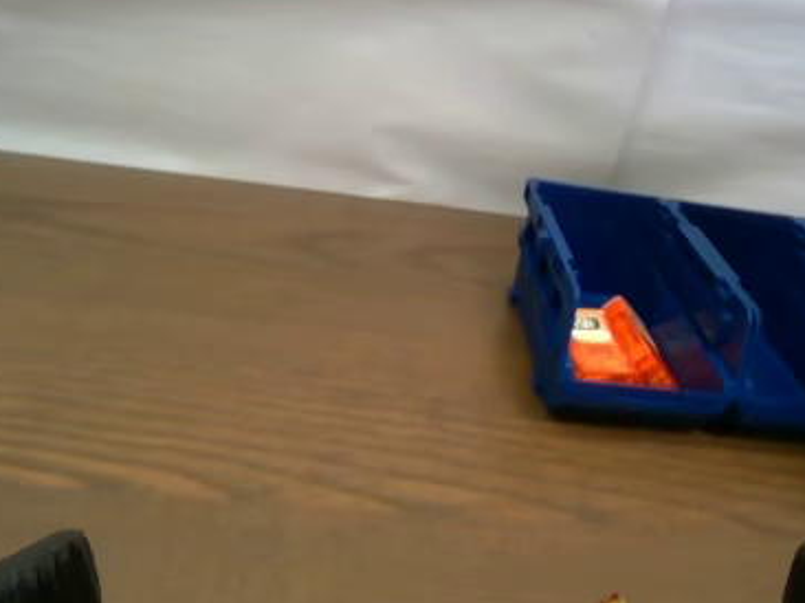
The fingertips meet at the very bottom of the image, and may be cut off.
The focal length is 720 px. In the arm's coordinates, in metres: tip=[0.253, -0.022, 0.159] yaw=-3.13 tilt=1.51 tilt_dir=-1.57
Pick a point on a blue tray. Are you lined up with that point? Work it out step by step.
Blue tray: pixel (641, 403)
Going straight down, the gripper lands: below the image
Gap right in the image ≈ 0.124 m
Gap up in the image ≈ 0.249 m
Image right, in the arm's axes = (cos(yaw), sin(yaw)) = (cos(-3.13), sin(-3.13)) = (-1.000, -0.012)
Image up, in the arm's axes = (-sin(yaw), cos(yaw)) = (0.012, -1.000)
Move = gap right · image right + gap up · image up = 0.124 · (-1.000, -0.012) + 0.249 · (0.012, -1.000) = (-0.121, -0.250) m
Target = tip + move = (0.253, -0.022) + (-0.121, -0.250) = (0.132, -0.272) m
Distance to move = √((-0.121)² + (-0.250)²) = 0.278 m
Lined up (within 0.02 m)? 0.278 ≥ 0.02, so no
